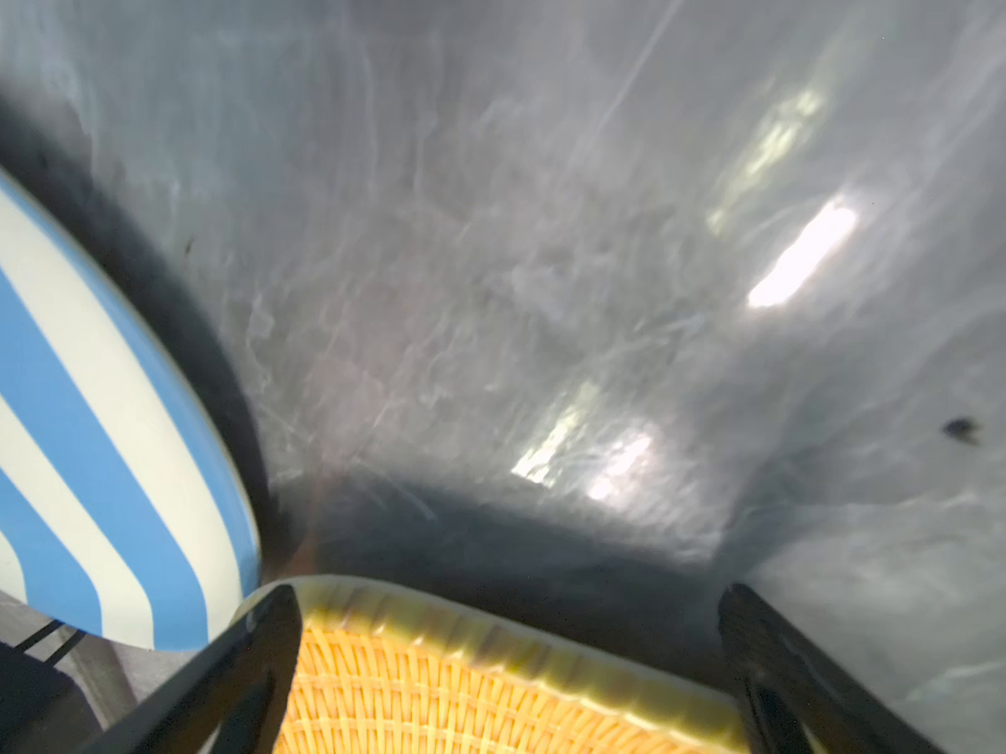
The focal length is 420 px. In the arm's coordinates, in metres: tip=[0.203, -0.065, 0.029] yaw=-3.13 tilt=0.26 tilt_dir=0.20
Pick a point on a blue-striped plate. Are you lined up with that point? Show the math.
Blue-striped plate: pixel (50, 404)
Spot straight below the gripper: (522, 533)
Offset right in the image: about -0.143 m
Offset up in the image: about 0.020 m
Image right, in the arm's axes = (cos(yaw), sin(yaw)) = (cos(-3.13), sin(-3.13)) = (-1.000, -0.012)
Image up, in the arm's axes = (-sin(yaw), cos(yaw)) = (0.012, -1.000)
Move = offset right * image right + offset up * image up = -0.143 * (-1.000, -0.012) + 0.020 * (0.012, -1.000) = (0.143, -0.018) m
New position = tip + move = (0.203, -0.065) + (0.143, -0.018) = (0.346, -0.083) m
Length of the move = sqrt(0.143^2 + (-0.018)^2) = 0.144 m
Lined up (within 0.02 m)? 0.144 >= 0.02, so no
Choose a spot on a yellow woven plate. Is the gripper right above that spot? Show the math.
Yellow woven plate: pixel (475, 685)
Spot straight below the gripper: (522, 533)
Offset right in the image: about -0.006 m
Offset up in the image: about -0.022 m
Image right, in the arm's axes = (cos(yaw), sin(yaw)) = (cos(-3.13), sin(-3.13)) = (-1.000, -0.012)
Image up, in the arm's axes = (-sin(yaw), cos(yaw)) = (0.012, -1.000)
Move = offset right * image right + offset up * image up = -0.006 * (-1.000, -0.012) + (-0.022) * (0.012, -1.000) = (0.006, 0.022) m
New position = tip + move = (0.203, -0.065) + (0.006, 0.022) = (0.209, -0.043) m
Length of the move = sqrt(0.006^2 + 0.022^2) = 0.023 m
Lined up (within 0.02 m)? 0.023 >= 0.02, so no
